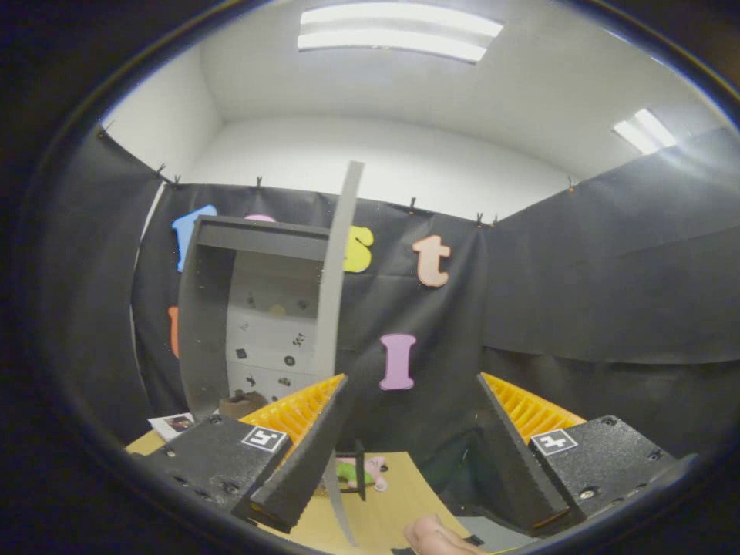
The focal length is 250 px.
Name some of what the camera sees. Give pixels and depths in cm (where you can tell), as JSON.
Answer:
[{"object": "card", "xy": [172, 423]}, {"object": "shoe cabinet", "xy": [250, 315], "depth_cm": 75.5}]

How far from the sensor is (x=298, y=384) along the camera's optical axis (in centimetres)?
73.9

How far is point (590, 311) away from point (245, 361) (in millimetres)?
1158

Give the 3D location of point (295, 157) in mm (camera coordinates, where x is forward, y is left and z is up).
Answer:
(1293, 484, 822)

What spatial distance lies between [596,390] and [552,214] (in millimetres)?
788

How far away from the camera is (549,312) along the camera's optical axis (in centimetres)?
72.3

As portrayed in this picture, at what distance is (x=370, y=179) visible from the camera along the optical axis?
1271mm

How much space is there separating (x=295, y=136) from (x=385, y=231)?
1035 mm

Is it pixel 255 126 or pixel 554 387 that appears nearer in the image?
pixel 554 387

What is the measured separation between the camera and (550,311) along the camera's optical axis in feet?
2.351

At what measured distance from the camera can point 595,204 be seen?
549 mm

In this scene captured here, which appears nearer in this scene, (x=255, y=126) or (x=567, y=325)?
(x=567, y=325)

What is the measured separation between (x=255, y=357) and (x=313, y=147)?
53.27 inches

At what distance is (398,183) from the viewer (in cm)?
127.4

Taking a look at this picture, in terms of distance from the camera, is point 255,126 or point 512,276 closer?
point 512,276

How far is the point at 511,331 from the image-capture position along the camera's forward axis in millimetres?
899

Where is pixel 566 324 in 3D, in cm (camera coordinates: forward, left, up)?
(63.7, -66.0, -19.0)

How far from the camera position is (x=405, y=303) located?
109.4cm
